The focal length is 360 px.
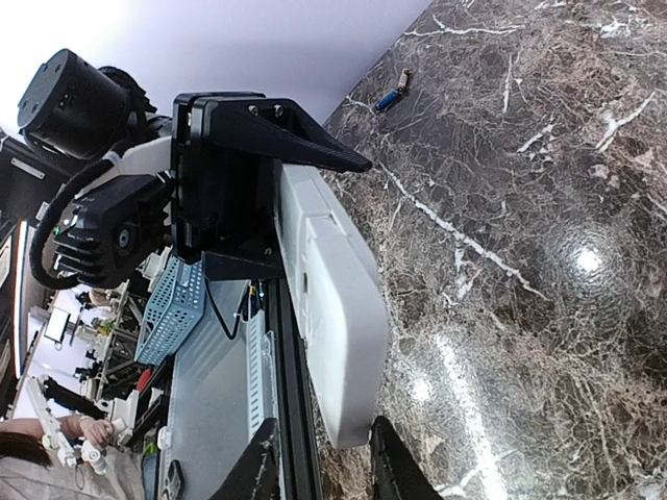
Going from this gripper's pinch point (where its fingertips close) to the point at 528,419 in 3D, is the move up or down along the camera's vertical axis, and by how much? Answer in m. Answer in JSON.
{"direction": "down", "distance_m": 0.049}

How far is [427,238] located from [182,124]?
226mm

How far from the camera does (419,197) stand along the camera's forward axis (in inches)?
13.55

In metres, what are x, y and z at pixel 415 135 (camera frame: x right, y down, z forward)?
(0.107, -0.134, 0.393)

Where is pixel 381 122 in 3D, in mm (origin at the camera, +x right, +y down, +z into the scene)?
(81, -178, 469)

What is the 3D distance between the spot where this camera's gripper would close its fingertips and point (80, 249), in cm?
10.4

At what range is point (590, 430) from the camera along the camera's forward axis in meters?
0.14

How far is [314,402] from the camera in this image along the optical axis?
0.34 m

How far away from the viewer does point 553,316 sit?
189mm

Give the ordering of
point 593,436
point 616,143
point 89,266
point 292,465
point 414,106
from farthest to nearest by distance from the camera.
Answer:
point 414,106, point 292,465, point 616,143, point 593,436, point 89,266

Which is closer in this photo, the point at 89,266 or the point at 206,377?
the point at 89,266

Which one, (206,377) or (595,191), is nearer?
(595,191)

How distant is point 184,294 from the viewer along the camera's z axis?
2.433 ft

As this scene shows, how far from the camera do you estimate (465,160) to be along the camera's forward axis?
0.31m

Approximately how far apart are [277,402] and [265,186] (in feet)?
0.90

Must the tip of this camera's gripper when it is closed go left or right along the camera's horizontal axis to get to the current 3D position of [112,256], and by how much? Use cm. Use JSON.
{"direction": "left", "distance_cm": 8.2}

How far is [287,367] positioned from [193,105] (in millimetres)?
325

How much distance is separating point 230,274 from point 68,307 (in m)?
3.68

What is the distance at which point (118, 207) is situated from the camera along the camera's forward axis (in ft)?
0.39

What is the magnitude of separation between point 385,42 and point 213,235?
557 mm

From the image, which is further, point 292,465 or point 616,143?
point 292,465

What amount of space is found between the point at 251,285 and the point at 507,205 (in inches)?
16.75

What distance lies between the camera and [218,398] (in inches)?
20.22

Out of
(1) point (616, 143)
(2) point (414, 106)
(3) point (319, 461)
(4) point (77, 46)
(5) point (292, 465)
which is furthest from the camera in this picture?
(4) point (77, 46)

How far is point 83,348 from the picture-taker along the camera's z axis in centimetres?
282.1

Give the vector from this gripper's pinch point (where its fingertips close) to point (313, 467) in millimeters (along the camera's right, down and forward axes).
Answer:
(-10, 153, 202)

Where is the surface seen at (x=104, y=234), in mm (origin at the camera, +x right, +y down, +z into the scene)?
(-80, -6, 114)
